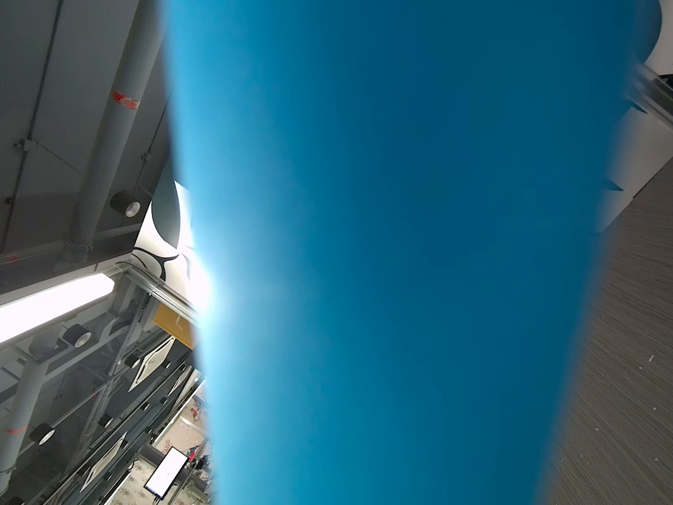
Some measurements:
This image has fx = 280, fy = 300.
which farther the point at [640, 352] or the point at [154, 214]: point at [154, 214]
true distance the point at [103, 285] to the point at [605, 356] (inches): 40
depth to the point at [70, 92] (inches): 82
range to the point at [103, 285] (inches): 27
the point at [582, 458] observed depth (inches): 16
the point at [605, 356] depth (from camera) (inches): 18
